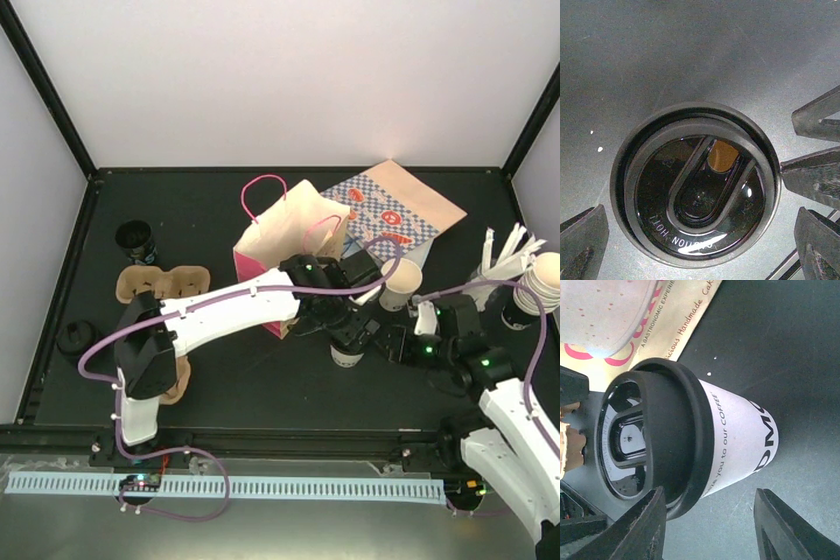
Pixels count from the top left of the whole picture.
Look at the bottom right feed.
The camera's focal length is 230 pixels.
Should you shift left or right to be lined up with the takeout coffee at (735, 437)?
right
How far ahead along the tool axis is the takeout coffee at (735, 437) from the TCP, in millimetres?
37
